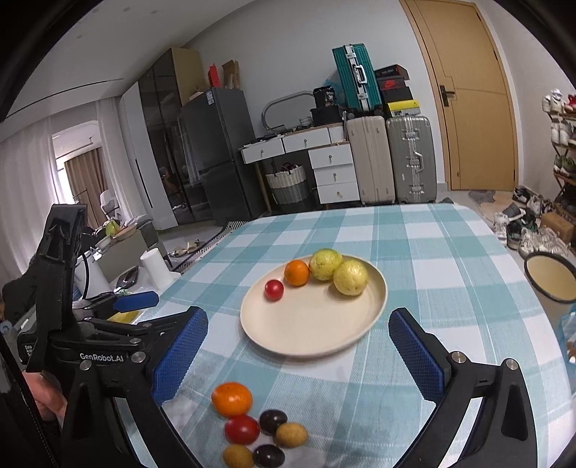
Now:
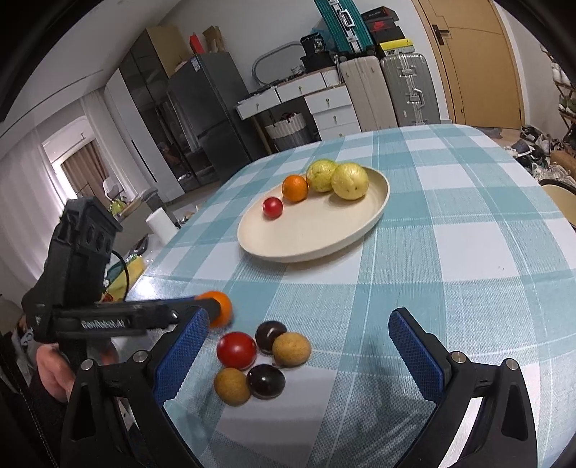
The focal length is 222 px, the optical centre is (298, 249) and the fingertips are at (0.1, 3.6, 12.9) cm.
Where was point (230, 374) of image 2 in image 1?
[239, 450]
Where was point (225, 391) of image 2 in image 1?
[235, 463]
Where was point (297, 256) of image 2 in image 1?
[296, 354]
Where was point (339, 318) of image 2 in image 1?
[332, 411]
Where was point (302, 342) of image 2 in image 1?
[301, 431]
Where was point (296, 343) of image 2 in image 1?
[297, 432]
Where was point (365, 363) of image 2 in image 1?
[351, 447]
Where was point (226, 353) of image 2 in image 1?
[234, 432]
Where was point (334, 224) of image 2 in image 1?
[332, 323]
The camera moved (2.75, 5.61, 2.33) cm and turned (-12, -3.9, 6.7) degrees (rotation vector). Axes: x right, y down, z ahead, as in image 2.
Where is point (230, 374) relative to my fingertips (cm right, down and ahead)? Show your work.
Match in image 1: (239, 450)
Lens distortion: large, but it mostly cancels out here
Corrected for the turn = (239, 450) rotated by (12, 3.9, -6.7) degrees = (280, 380)
Disparity in x = 280 - 230 = 50 px
Pixels from centre = 280 - 298 = -18 px
Depth = (focal length * move right - pixels from centre * move ahead) / disparity = (222 * 2.75 - (-18) * 2.33) / 50 = (610.5 - (-41.94)) / 50 = 652.44 / 50 = 13.0 cm
Right of the camera: about -4.7 cm
Down from the camera: about 8.6 cm
From the fingertips = (right, down, depth) - fingertips = (-4.7, 8.6, 13.0) - (0.1, 3.6, 12.9) = (-4.8, 5.0, 0.1) cm
Between the fingers? no
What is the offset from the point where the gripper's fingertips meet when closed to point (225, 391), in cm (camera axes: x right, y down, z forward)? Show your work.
Match in image 1: (235, 463)
Lens distortion: large, but it mostly cancels out here
Corrected for the turn = (235, 463) rotated by (12, 3.9, -6.7) degrees = (278, 390)
Disparity in x = 278 - 225 = 53 px
Pixels from centre = 278 - 298 = -20 px
Depth = (focal length * move right - pixels from centre * move ahead) / disparity = (222 * 2.75 - (-20) * 2.33) / 53 = (610.5 - (-46.6)) / 53 = 657.1 / 53 = 12.4 cm
Right of the camera: about -5.0 cm
Down from the camera: about 9.8 cm
From the fingertips = (right, down, depth) - fingertips = (-5.0, 9.8, 12.4) - (0.1, 3.6, 12.9) = (-5.1, 6.2, -0.5) cm
Between the fingers? no
